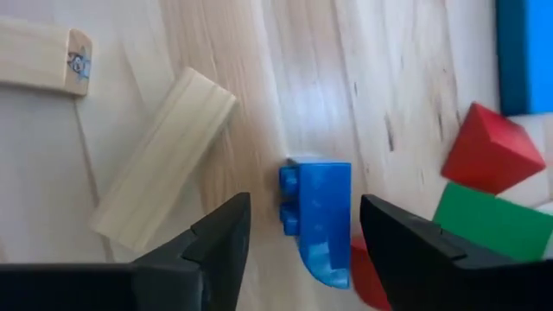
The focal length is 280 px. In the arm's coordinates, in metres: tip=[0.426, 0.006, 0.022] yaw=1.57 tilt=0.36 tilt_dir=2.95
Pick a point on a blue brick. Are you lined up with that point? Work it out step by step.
Blue brick: at (318, 218)
Going straight down, the gripper lands at: (307, 204)
Offset right in the image ≈ 0.002 m
Offset up in the image ≈ -0.003 m
Image right, in the arm's axes = (cos(yaw), sin(yaw)) = (cos(1.57), sin(1.57)) = (0.001, 1.000)
Image up, in the arm's axes = (-sin(yaw), cos(yaw)) = (-1.000, 0.001)
Move = offset right × image right + offset up × image up = 0.002 × (0.001, 1.000) + (-0.003) × (-1.000, 0.001) = (0.003, 0.002) m
Goal = tip + move = (0.426, 0.006) + (0.003, 0.002) = (0.429, 0.008) m
Length of the move = √(0.003² + 0.002²) = 0.004 m
Lined up (within 0.02 m)? 0.004 < 0.02, so yes
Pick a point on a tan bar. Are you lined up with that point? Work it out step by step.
Tan bar: at (160, 155)
Going straight down, the gripper lands at: (307, 204)
Offset right in the image ≈ -0.058 m
Offset up in the image ≈ 0.019 m
Image right, in the arm's axes = (cos(yaw), sin(yaw)) = (cos(1.57), sin(1.57)) = (0.001, 1.000)
Image up, in the arm's axes = (-sin(yaw), cos(yaw)) = (-1.000, 0.001)
Move = offset right × image right + offset up × image up = -0.058 × (0.001, 1.000) + 0.019 × (-1.000, 0.001) = (-0.019, -0.058) m
Goal = tip + move = (0.426, 0.006) + (-0.019, -0.058) = (0.407, -0.052) m
Length of the move = √((-0.019)² + (-0.058)²) = 0.061 m
Lined up (within 0.02 m)? 0.061 ≥ 0.02, so no
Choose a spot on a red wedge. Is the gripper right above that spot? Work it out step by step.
Red wedge: at (493, 148)
Going straight down, the gripper lands at: (307, 204)
Offset right in the image ≈ 0.082 m
Offset up in the image ≈ 0.022 m
Image right, in the arm's axes = (cos(yaw), sin(yaw)) = (cos(1.57), sin(1.57)) = (0.001, 1.000)
Image up, in the arm's axes = (-sin(yaw), cos(yaw)) = (-1.000, 0.001)
Move = offset right × image right + offset up × image up = 0.082 × (0.001, 1.000) + 0.022 × (-1.000, 0.001) = (-0.022, 0.082) m
Goal = tip + move = (0.426, 0.006) + (-0.022, 0.082) = (0.404, 0.088) m
Length of the move = √((-0.022)² + 0.082²) = 0.085 m
Lined up (within 0.02 m)? 0.085 ≥ 0.02, so no
